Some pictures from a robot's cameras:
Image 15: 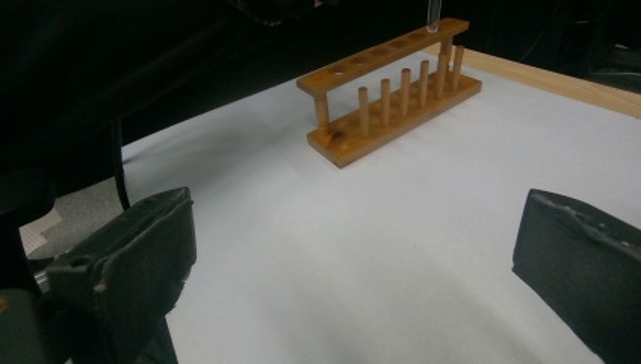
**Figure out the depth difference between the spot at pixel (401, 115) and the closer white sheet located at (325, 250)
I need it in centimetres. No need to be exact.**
11 centimeters

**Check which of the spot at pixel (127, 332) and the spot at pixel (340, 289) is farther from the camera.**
The spot at pixel (340, 289)

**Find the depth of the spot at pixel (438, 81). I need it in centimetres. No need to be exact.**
40 centimeters

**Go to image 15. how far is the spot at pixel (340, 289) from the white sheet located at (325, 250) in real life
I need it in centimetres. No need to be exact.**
4 centimeters

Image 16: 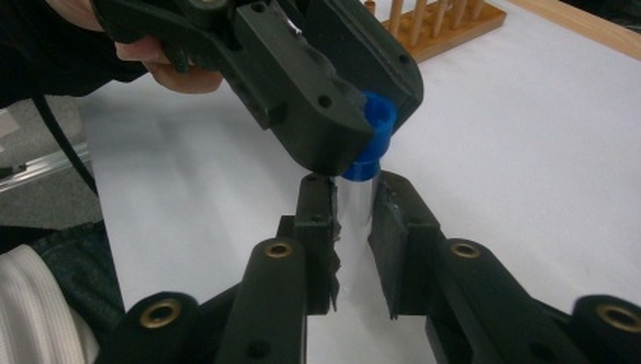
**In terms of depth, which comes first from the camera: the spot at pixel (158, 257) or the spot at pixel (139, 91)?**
The spot at pixel (158, 257)

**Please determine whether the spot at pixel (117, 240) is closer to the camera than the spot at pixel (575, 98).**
Yes

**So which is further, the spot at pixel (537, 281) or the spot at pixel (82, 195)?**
The spot at pixel (82, 195)

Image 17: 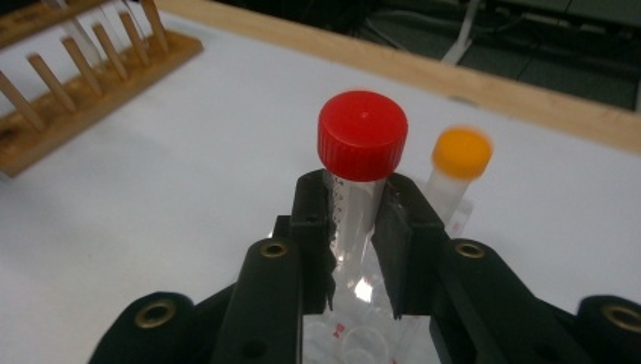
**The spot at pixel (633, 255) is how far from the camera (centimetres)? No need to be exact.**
22 centimeters

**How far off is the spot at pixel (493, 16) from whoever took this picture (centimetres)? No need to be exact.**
172 centimeters

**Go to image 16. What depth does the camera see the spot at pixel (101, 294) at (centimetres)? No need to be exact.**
25 centimeters

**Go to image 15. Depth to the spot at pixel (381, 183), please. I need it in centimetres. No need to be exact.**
34 centimeters

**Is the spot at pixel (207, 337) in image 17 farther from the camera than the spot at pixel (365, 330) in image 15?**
No

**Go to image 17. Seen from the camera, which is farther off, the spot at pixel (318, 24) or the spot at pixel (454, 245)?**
The spot at pixel (318, 24)

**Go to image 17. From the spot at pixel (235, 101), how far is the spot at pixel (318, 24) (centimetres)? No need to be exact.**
135 centimeters

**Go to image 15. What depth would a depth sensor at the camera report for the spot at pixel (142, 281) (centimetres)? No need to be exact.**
7 centimeters

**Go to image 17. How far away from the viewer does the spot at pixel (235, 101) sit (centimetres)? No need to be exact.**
34 centimeters

